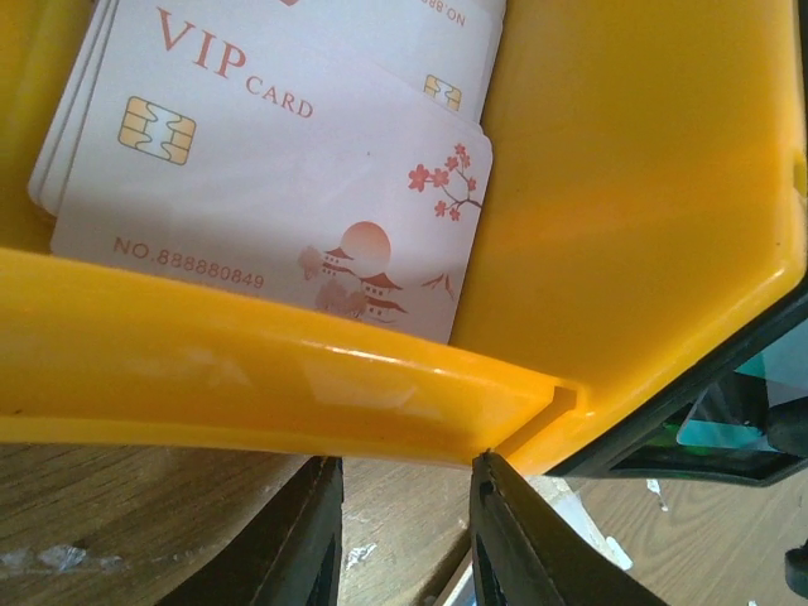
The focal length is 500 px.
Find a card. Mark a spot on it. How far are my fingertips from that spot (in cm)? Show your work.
Where the fingertips would meet: pixel (406, 485), depth ≈ 9.5 cm
Card: pixel (259, 163), depth ≈ 9.8 cm
Forward = object depth − fingertip depth = 9.8 − 9.5 = 0.3 cm
Right of the fingertips ≈ -2.9 cm
Down from the fingertips ≈ -6.3 cm
Total distance = √(forward² + right² + down²) = √(0.3² + (-2.9)² + (-6.3)²) = 6.9 cm
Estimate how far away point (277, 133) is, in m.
0.10
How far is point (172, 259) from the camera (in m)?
0.09
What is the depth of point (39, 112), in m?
0.09
